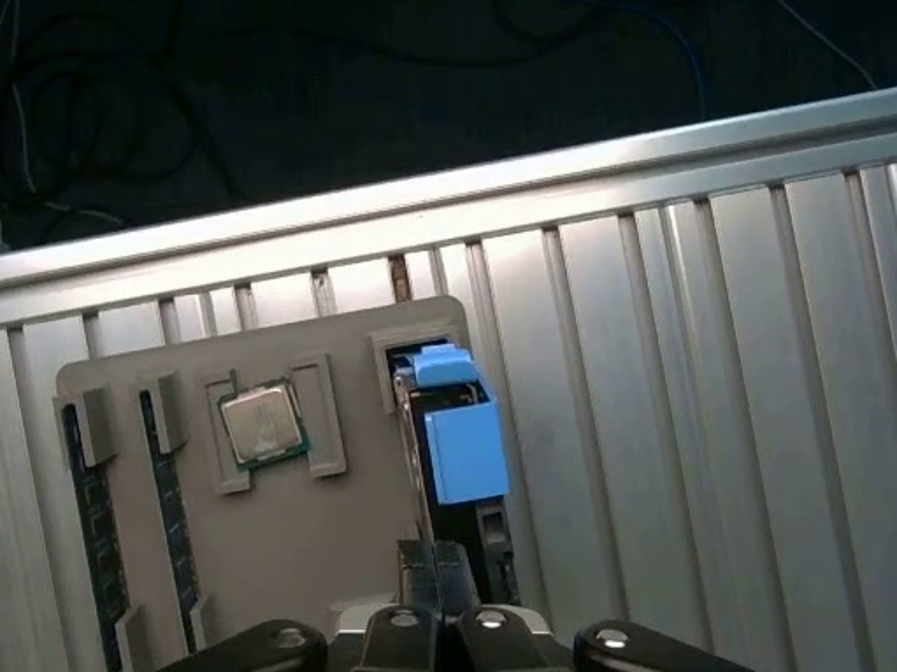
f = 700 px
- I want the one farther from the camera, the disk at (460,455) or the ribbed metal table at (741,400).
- That would be the ribbed metal table.
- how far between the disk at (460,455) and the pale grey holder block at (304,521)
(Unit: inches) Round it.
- About 7 inches.
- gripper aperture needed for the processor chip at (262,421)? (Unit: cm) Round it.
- Close to 3 centimeters.
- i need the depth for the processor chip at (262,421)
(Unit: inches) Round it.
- Its depth is about 13 inches.
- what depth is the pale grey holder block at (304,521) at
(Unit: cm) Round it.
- It's 34 centimeters away.
